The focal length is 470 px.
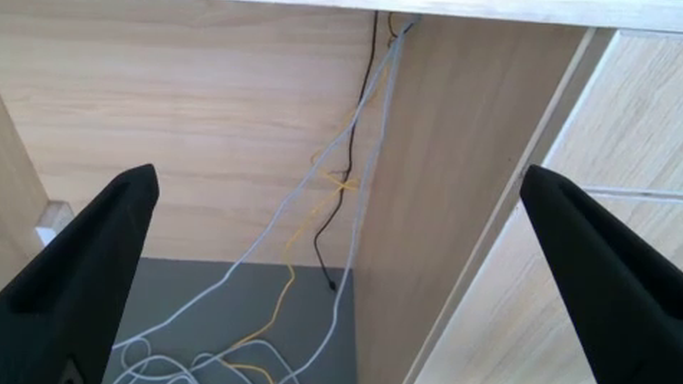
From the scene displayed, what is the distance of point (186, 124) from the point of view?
0.926 meters

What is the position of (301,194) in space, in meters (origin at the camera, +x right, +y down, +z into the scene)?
(-0.088, 0.008, 1.061)

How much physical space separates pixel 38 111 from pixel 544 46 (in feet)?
2.984

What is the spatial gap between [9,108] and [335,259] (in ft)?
2.533

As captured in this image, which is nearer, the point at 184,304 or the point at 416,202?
the point at 416,202

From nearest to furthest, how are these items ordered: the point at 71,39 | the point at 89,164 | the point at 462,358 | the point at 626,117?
the point at 626,117 → the point at 462,358 → the point at 71,39 → the point at 89,164

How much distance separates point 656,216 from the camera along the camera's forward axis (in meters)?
0.386

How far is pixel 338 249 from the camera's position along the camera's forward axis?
1181mm

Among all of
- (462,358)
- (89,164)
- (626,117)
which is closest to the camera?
(626,117)

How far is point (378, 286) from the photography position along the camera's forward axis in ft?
2.949

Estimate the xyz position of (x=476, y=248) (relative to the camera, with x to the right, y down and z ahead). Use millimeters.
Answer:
(127, 54, 465)

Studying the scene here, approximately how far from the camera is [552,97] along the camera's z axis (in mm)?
341

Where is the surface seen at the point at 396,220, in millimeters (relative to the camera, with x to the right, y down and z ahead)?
(88, 48, 793)

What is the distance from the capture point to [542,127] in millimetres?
354

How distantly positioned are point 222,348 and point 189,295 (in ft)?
0.533

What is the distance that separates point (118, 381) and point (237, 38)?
2.501 ft

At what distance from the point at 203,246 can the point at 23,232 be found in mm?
392

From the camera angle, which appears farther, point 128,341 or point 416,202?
point 128,341

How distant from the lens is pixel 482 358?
1.876 feet

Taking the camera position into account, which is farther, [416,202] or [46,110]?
[46,110]

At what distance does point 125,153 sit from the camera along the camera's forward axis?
0.977 m

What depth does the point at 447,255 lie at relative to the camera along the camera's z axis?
544 millimetres

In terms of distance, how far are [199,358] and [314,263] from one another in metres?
0.355
